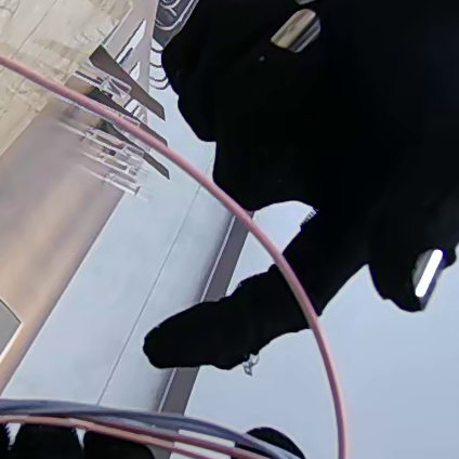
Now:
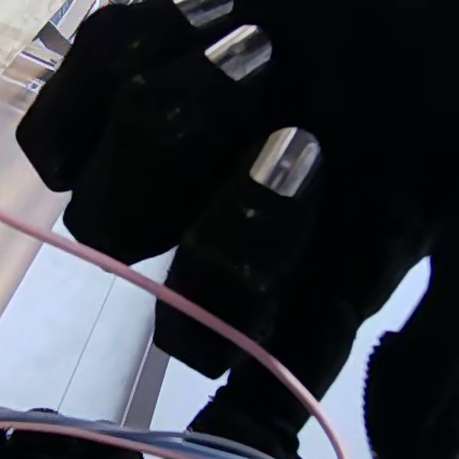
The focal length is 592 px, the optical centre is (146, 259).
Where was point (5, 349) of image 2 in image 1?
[48, 353]
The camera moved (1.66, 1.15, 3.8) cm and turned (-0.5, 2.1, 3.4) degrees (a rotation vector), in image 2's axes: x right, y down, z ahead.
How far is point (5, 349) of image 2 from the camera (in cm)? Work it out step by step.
In image 1: (48, 353)
Lens distortion: small
Corrected for the turn = (48, 353) rotated by (0.5, -2.1, -3.4) degrees = (31, 355)
Disparity in x = 31 - 5 = 26 px
Pixels from centre = 31 - 146 = -115 px
Depth = (focal length * move right - pixels from centre * move ahead) / disparity = (592 * 1.66 - (-115) * 3.8) / 26 = (982.72 - (-437)) / 26 = 1419.72 / 26 = 54.6 cm
